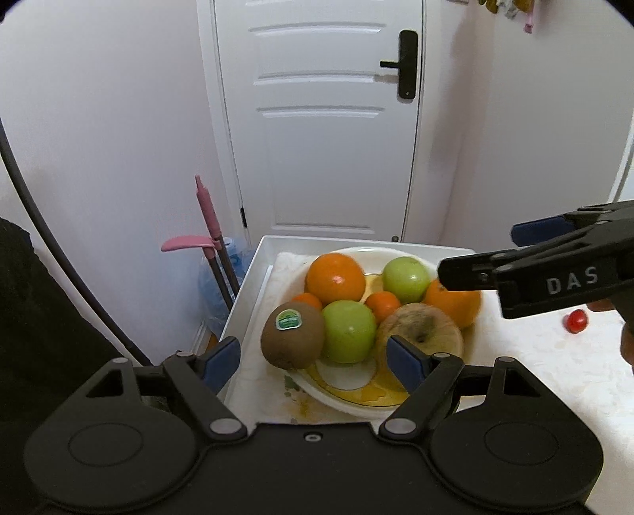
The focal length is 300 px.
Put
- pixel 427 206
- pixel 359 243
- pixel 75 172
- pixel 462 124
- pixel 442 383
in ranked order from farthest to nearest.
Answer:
1. pixel 427 206
2. pixel 462 124
3. pixel 75 172
4. pixel 359 243
5. pixel 442 383

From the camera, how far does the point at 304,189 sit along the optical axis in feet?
4.141

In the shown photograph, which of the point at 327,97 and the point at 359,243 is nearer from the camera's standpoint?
the point at 359,243

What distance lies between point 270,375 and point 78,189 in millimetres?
594

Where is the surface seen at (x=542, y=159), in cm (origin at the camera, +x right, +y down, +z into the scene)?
(52.6, -26.2, 49.0)

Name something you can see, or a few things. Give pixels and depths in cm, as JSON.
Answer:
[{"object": "white bowl", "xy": [356, 407], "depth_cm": 20.9}, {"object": "brown pear", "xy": [419, 330], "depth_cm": 21.6}, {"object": "white door", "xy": [317, 118], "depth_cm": 103.8}, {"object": "kiwi", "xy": [292, 335], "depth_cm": 21.1}]

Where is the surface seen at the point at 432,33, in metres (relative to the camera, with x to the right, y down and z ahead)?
(0.422, -0.852, 0.727)

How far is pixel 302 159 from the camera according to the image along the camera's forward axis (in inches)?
45.97

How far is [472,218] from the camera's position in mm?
953

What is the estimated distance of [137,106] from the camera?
0.612 meters

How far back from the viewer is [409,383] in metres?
0.113

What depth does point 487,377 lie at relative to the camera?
3.26 inches

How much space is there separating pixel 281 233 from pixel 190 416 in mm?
1405

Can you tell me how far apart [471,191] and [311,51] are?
0.782 meters

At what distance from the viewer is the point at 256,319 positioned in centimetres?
30.1

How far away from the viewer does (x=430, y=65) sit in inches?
32.19

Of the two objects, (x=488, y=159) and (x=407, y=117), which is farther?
(x=407, y=117)

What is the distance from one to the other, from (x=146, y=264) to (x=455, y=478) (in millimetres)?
900
